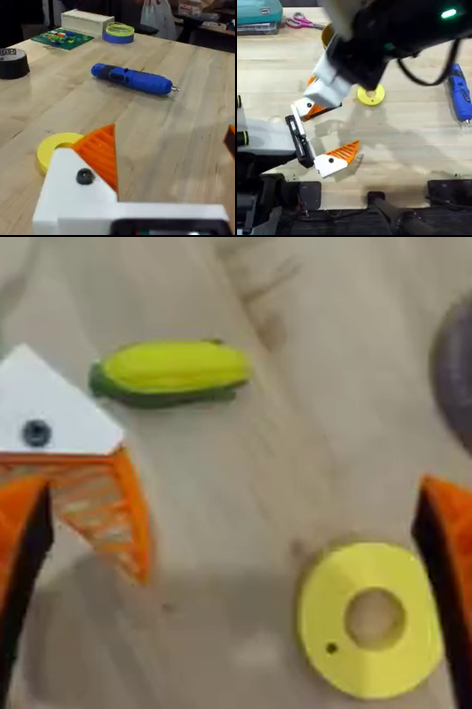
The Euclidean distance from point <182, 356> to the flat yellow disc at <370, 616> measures nineteen centimetres.
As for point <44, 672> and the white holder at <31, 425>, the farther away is point <44, 672>.
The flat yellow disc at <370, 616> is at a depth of forty-eight centimetres.
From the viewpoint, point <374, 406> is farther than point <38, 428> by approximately twenty centimetres.
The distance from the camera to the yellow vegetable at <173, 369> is forty-four centimetres.
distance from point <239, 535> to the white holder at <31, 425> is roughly twenty-one centimetres
